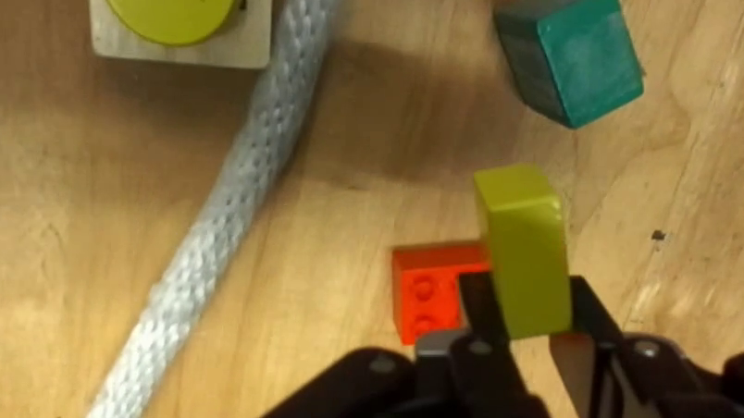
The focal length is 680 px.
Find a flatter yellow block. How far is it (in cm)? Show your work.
Location: (521, 216)
Edge pixels: (514, 166), (535, 335)
Apparent span = √((535 - 514)² + (335 - 166)²) = 170 px
Physical span ≈ 3.9 cm
Distance = focal length × physical span / apparent span = 680 × 3.9 / 170 = 15.6 cm
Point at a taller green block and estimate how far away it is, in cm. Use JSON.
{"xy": [562, 27], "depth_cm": 20.4}
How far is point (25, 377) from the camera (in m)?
0.253
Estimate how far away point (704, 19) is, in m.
0.255
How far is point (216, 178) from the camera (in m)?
0.240
